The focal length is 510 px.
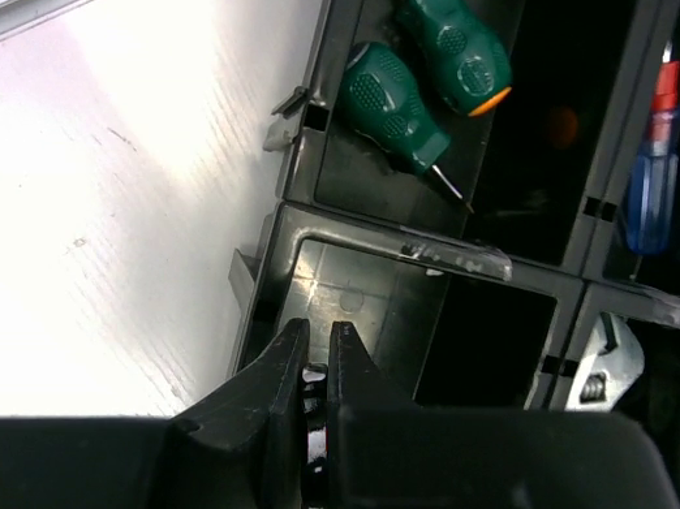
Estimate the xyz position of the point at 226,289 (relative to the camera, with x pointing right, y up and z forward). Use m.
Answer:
(-0.053, -0.017, 0.237)

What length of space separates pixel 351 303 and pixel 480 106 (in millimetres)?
109

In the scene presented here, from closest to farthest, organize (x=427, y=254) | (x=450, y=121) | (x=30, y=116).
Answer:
(x=427, y=254) → (x=30, y=116) → (x=450, y=121)

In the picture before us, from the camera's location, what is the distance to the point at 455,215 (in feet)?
0.851

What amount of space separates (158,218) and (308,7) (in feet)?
0.386

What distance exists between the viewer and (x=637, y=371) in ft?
0.905

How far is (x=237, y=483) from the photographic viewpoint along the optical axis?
0.187 feet

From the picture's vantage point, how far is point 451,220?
259 mm

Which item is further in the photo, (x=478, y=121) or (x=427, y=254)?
(x=478, y=121)

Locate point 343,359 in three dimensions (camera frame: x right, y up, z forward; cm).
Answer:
(0.1, -2.3, 10.8)

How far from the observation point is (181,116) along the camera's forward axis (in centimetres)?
22.5

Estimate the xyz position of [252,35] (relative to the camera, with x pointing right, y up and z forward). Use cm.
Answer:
(-3.9, 9.7, 23.0)

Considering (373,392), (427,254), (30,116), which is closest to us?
(373,392)

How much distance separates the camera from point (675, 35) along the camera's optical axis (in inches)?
10.45

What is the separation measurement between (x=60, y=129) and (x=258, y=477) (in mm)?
194

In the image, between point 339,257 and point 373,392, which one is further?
point 339,257

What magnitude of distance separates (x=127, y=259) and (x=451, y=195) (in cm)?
15.7

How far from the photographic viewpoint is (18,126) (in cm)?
20.7

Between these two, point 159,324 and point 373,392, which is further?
point 159,324

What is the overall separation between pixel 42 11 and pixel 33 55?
0.019m

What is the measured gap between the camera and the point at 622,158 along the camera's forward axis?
0.636 feet

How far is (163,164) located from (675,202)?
274mm

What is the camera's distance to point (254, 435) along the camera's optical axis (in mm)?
68
